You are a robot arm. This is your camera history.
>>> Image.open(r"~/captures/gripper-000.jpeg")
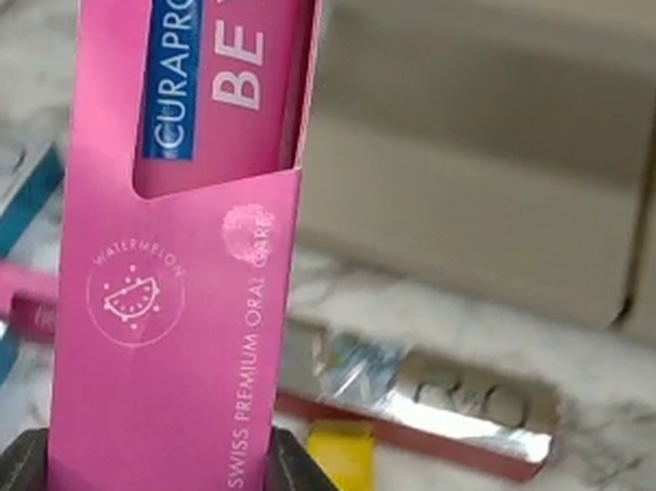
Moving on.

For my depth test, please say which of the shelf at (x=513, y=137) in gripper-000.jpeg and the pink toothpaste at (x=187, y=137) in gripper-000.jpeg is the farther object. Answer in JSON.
{"result": "shelf"}
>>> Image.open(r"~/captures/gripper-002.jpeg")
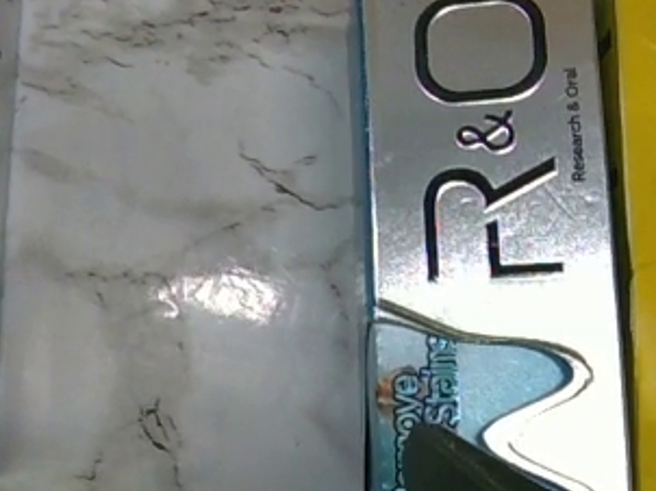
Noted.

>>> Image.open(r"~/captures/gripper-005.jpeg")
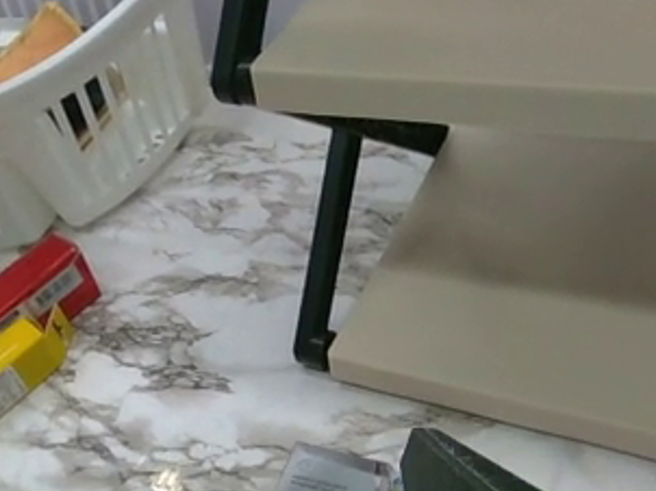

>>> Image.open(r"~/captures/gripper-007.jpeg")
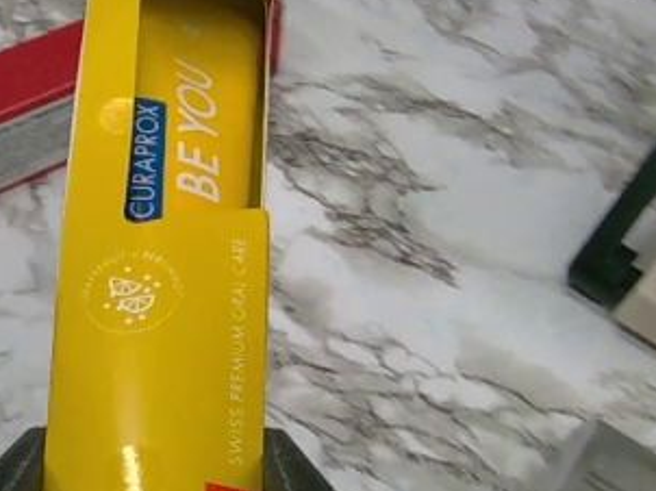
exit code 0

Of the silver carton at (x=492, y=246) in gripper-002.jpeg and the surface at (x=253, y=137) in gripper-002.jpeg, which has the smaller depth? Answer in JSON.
{"result": "silver carton at (x=492, y=246) in gripper-002.jpeg"}
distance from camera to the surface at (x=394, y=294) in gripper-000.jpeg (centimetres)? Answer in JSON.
{"result_cm": 55.8}
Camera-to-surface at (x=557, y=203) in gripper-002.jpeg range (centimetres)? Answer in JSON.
{"result_cm": 17.7}
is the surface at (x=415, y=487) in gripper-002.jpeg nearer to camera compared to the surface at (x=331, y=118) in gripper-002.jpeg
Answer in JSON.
{"result": true}
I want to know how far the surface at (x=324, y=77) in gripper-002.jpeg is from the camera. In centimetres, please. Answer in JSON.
{"result_cm": 22.9}
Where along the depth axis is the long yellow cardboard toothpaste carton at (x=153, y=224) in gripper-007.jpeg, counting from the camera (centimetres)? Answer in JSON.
{"result_cm": 14.5}
